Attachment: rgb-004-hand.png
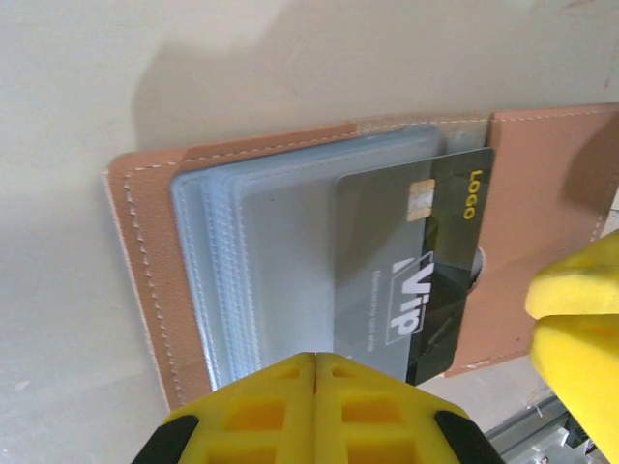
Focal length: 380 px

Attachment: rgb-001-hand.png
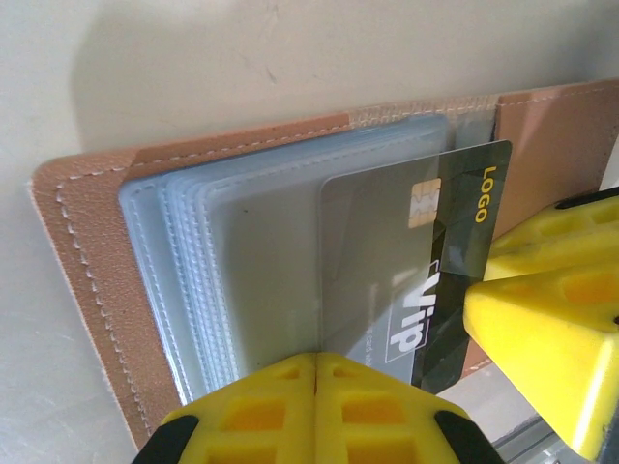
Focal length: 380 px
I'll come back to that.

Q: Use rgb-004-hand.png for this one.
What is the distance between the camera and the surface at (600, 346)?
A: around 8.4 cm
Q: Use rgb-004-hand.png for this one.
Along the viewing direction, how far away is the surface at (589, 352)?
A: around 8.6 cm
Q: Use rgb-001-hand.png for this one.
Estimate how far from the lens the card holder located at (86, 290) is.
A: around 6.6 cm
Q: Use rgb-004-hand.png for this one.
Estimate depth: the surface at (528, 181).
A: around 12.2 cm
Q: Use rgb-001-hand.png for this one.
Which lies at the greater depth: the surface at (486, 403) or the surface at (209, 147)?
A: the surface at (486, 403)
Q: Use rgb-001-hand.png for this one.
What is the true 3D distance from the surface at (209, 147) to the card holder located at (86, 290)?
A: around 3.3 cm
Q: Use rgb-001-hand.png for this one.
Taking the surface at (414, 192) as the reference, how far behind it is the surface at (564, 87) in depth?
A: around 2.1 cm
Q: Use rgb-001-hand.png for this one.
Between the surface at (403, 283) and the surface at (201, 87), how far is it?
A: around 6.3 cm
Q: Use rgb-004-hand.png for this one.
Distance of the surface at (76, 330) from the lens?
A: around 8.6 cm
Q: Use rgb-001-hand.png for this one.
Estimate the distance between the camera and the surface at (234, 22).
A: around 6.5 cm
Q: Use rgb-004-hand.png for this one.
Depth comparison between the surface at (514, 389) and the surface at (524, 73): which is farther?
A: the surface at (514, 389)
